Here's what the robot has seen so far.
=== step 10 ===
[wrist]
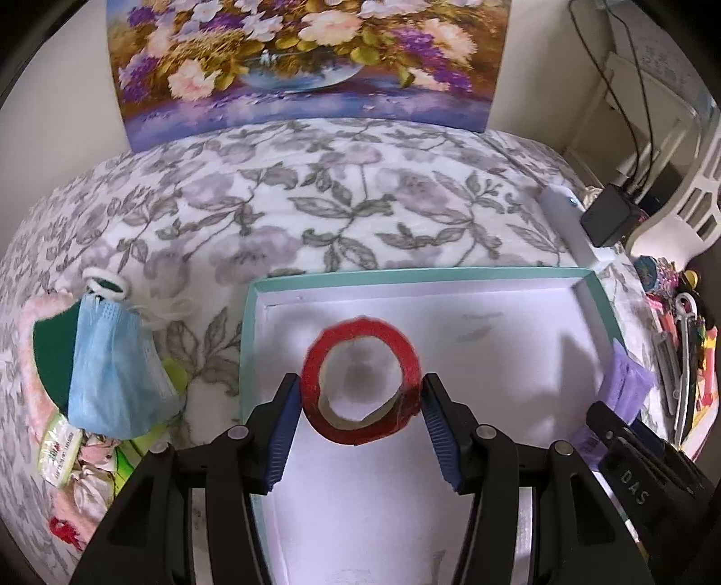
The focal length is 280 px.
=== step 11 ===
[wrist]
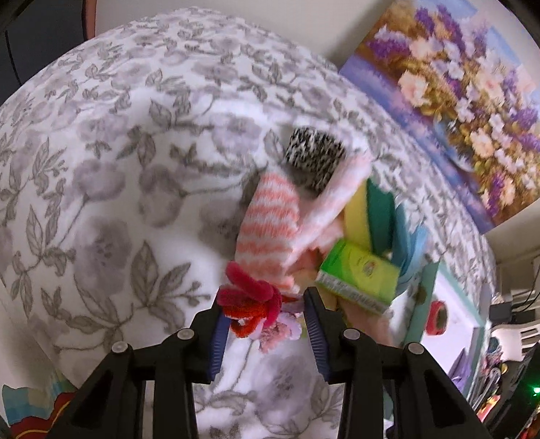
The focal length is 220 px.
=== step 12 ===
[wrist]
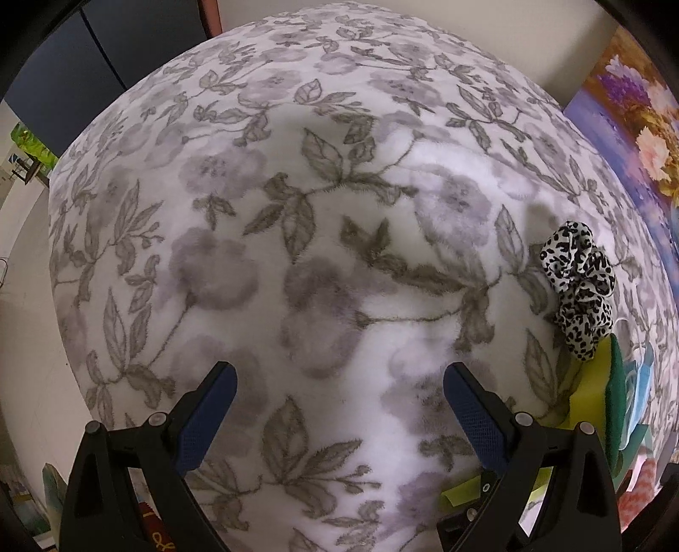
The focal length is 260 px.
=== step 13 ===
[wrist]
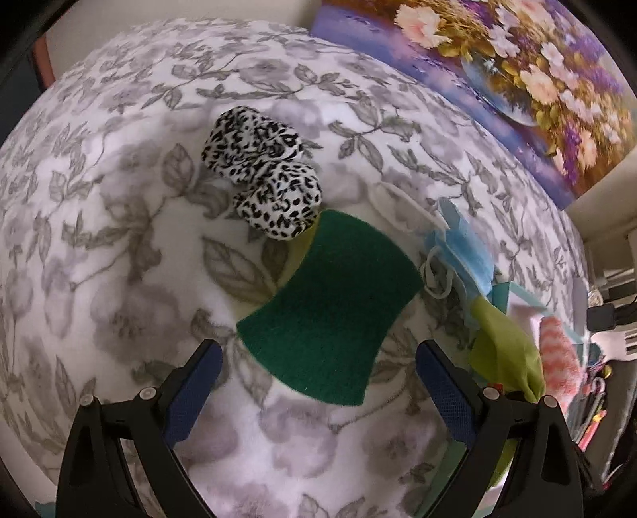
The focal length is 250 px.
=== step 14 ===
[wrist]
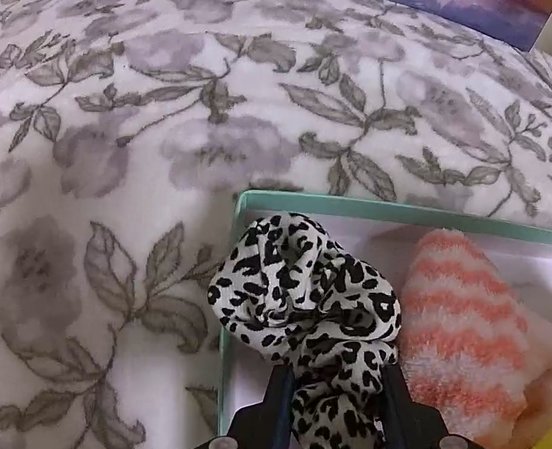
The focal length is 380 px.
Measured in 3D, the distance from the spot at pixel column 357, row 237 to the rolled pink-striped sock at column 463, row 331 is 8 cm.
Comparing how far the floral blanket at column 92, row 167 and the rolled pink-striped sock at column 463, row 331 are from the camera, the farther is the floral blanket.
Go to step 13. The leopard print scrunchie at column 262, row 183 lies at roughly 13 cm from the camera.
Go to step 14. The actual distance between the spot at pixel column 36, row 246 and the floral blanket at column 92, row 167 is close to 5 cm.
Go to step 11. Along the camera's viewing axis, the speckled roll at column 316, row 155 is 24 cm out.
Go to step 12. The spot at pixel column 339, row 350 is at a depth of 14 cm.
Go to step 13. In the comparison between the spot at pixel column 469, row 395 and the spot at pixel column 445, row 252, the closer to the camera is the spot at pixel column 469, row 395.
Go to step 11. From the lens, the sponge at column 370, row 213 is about 18 cm away.
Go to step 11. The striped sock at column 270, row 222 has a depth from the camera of 18 cm.
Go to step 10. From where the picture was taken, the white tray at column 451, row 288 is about 19 cm away.
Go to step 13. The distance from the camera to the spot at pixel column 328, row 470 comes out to 12 cm.
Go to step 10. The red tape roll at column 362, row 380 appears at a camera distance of 17 cm.
